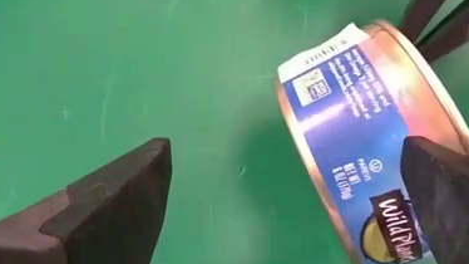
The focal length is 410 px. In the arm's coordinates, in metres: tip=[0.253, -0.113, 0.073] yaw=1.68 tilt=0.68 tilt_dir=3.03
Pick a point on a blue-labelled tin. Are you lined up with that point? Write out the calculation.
Blue-labelled tin: pixel (374, 155)
Going straight down, the gripper lands at: (244, 179)
Offset right in the picture ≈ 0.024 m
Offset up in the picture ≈ -0.001 m
Picture right, in the arm's axes = (cos(yaw), sin(yaw)) = (cos(1.68), sin(1.68)) = (-0.109, 0.994)
Picture up, in the arm's axes = (-sin(yaw), cos(yaw)) = (-0.994, -0.109)
Move = offset right * picture right + offset up * picture up = 0.024 * (-0.109, 0.994) + (-0.001) * (-0.994, -0.109) = (-0.002, 0.024) m
Target = tip + move = (0.253, -0.113) + (-0.002, 0.024) = (0.251, -0.089) m
Length of the move = sqrt((-0.002)^2 + 0.024^2) = 0.024 m
Lined up (within 0.02 m)? 0.024 >= 0.02, so no
